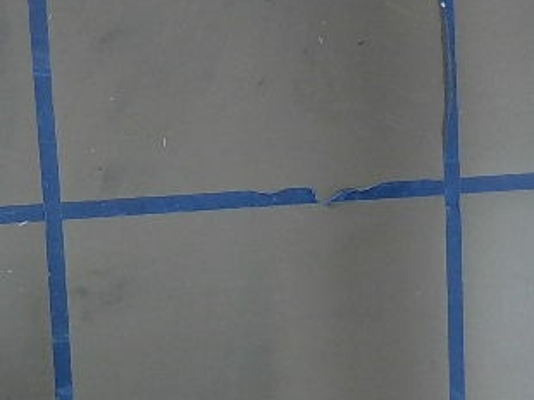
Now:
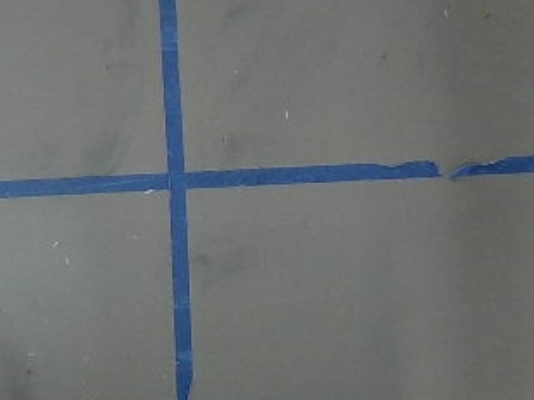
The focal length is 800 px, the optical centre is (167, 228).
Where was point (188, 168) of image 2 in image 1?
[64, 198]
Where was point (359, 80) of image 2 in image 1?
[236, 107]
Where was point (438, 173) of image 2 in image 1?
[315, 199]
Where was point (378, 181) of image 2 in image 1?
[256, 209]
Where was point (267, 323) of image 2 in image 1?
[149, 354]
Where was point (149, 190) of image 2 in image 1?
[23, 222]
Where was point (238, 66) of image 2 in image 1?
[114, 93]
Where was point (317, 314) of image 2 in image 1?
[199, 343]
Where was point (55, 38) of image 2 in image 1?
out of view
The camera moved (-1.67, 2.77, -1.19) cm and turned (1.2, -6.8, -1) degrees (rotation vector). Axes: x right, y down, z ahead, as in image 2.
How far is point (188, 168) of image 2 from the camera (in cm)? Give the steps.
Same point in image 1: (64, 198)
Lens distortion: small
With the camera's turn undone = (64, 198) rotated by (-1.2, 6.8, 1) degrees = (160, 214)
Shift in y = 214 - 168 = 46 px
Pixels from centre = 214 - 228 = -14 px
Depth = (focal length · move down - pixels from centre · move ahead) / shift = (800 · 2.77 - (-14) · (-1.19)) / 46 = (2216 - 16.66) / 46 = 2199.34 / 46 = 47.8 cm
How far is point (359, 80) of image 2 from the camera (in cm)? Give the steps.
Same point in image 1: (236, 107)
Lens distortion: small
With the camera's turn undone = (236, 107) rotated by (-1.2, 6.8, 1) degrees = (335, 124)
Shift in y = 124 - 80 = 44 px
Pixels from centre = 124 - 228 = -104 px
Depth = (focal length · move down - pixels from centre · move ahead) / shift = (800 · 2.77 - (-104) · (-1.19)) / 44 = (2216 - 123.76) / 44 = 2092.24 / 44 = 47.6 cm
